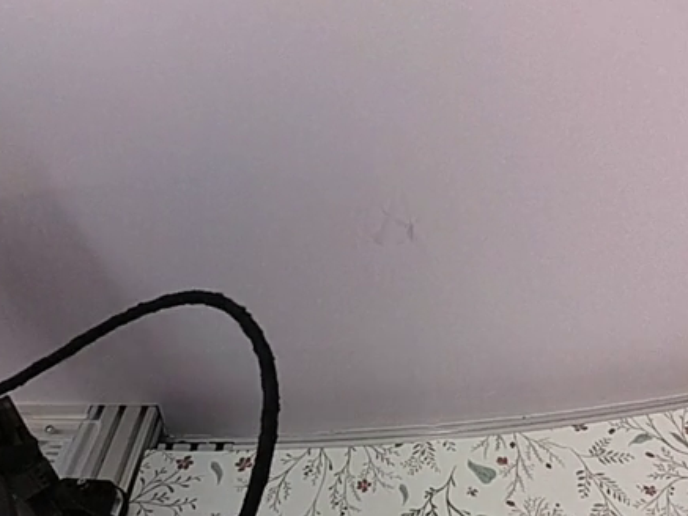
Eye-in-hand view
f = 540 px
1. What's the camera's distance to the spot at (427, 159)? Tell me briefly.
The depth of the spot at (427, 159) is 17.9 inches.
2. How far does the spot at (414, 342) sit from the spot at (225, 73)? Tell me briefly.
The spot at (414, 342) lies at a distance from the spot at (225, 73) of about 12.5 inches.
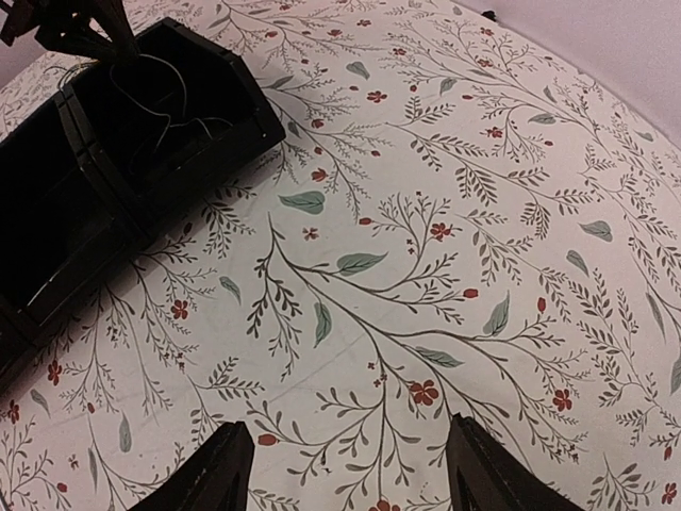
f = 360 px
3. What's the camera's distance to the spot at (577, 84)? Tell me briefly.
The depth of the spot at (577, 84) is 12.2 inches.
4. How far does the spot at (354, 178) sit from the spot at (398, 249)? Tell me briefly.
The spot at (354, 178) lies at a distance from the spot at (398, 249) of about 2.6 inches.
